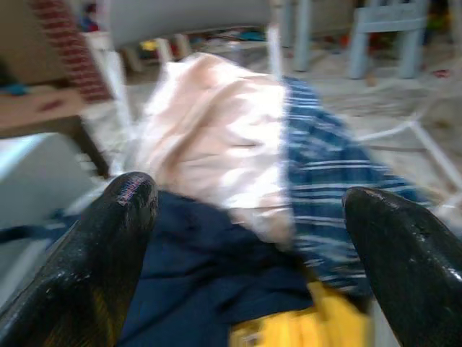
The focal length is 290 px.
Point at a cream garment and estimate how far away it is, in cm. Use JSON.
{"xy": [211, 148], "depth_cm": 28.8}
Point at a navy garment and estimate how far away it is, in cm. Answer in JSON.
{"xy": [211, 277], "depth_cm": 25.1}
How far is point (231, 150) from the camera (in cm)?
28.1
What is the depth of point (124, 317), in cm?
7.5
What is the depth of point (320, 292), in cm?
24.8
